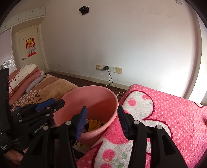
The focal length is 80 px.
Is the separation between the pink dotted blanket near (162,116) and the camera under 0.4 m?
yes
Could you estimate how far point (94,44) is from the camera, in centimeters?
103.4
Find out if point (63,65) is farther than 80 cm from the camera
yes
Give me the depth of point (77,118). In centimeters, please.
8.5
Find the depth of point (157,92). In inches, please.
10.8
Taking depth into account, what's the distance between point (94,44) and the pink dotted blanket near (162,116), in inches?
45.1
